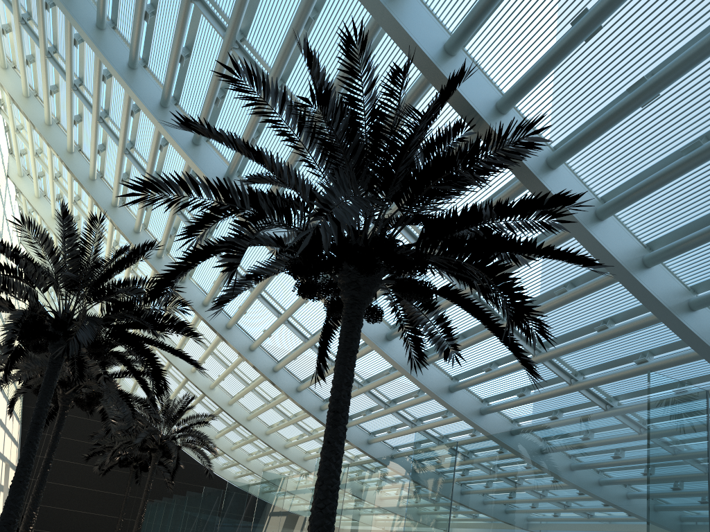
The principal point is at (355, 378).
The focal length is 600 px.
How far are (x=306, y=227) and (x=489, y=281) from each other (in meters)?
2.00

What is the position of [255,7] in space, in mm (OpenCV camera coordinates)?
(-1560, -5813, 9477)

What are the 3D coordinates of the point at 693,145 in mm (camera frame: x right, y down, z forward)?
(3820, -2631, 6832)

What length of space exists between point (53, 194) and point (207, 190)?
58.1 ft

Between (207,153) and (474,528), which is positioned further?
(207,153)

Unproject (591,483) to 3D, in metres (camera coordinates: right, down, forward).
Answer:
(1.78, 0.79, 4.55)

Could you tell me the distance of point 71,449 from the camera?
3284 centimetres

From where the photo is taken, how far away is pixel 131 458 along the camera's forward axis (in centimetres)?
3103

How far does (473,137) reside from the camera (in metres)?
8.19

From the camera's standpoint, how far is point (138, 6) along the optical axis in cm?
1079

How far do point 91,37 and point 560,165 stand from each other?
9.85 meters

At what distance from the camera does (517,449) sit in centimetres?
545

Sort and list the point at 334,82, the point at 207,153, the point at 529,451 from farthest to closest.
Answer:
the point at 207,153 → the point at 334,82 → the point at 529,451

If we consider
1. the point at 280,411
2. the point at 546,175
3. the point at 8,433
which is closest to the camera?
the point at 546,175

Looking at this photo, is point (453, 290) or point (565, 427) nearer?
point (565, 427)

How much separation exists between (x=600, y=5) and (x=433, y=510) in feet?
17.7

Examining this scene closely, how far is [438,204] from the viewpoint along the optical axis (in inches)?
260

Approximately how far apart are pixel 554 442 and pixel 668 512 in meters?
1.57

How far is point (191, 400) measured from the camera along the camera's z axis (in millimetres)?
23804

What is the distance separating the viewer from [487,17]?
7.31m

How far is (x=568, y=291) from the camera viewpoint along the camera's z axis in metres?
9.48

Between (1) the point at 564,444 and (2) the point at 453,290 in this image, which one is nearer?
(1) the point at 564,444

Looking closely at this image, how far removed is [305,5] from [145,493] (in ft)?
62.8
